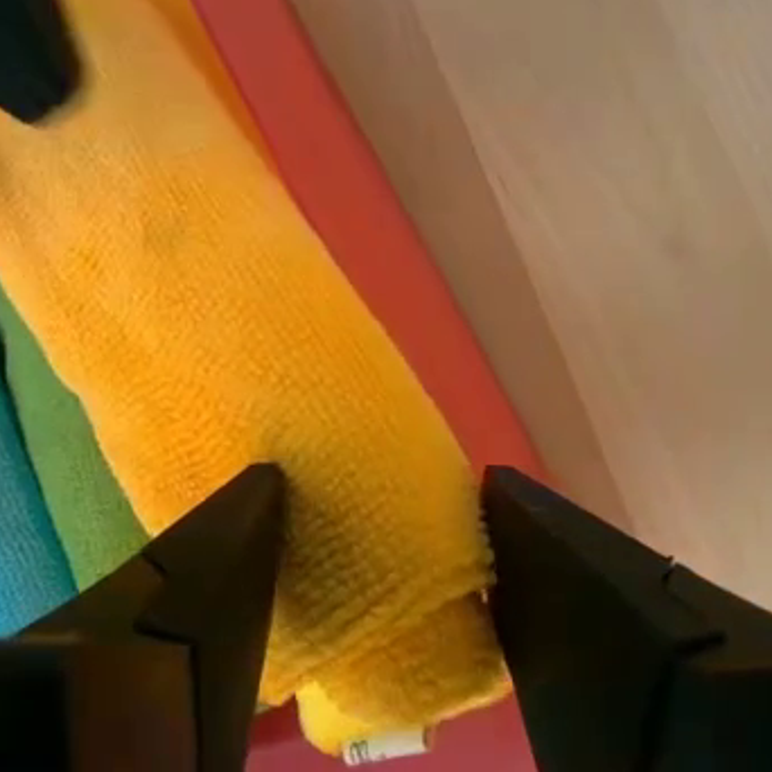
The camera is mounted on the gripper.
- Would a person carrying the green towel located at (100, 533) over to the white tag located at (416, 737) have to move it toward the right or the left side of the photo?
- Right.
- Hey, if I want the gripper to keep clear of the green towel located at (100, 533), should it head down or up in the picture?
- Up.
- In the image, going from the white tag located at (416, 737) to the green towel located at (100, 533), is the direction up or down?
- Up.
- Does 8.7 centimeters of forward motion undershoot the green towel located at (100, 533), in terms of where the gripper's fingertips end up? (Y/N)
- N.
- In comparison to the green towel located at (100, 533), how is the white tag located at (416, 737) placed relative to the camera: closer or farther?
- Closer.
